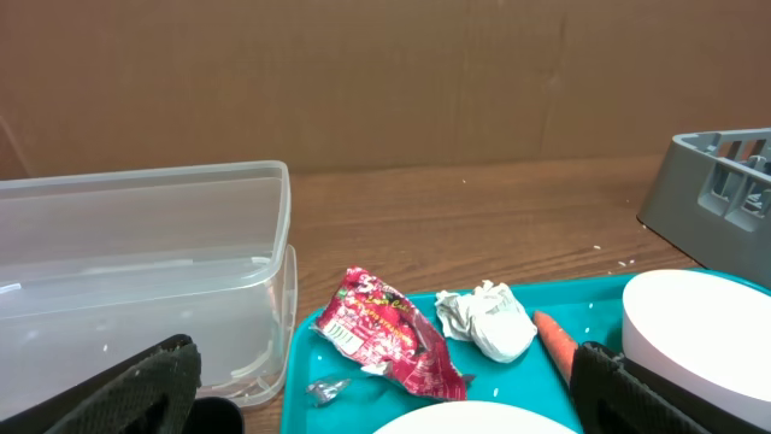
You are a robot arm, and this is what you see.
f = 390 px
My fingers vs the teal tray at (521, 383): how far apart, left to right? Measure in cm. Right: 9.6 centimetres
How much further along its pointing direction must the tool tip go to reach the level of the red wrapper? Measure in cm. 16.5 centimetres
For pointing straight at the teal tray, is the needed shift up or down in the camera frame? Down
